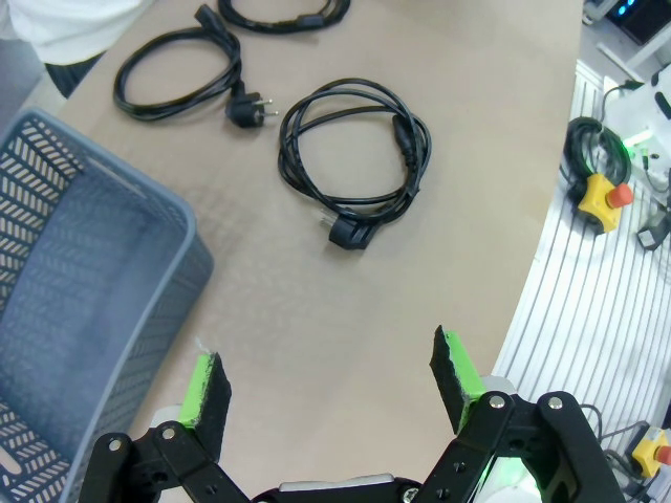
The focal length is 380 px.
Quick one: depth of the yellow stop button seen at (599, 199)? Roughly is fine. The depth is 53 centimeters.
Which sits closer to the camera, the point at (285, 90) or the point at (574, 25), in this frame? The point at (285, 90), I think.
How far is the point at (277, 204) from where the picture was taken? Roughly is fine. Estimated at 38 centimeters.
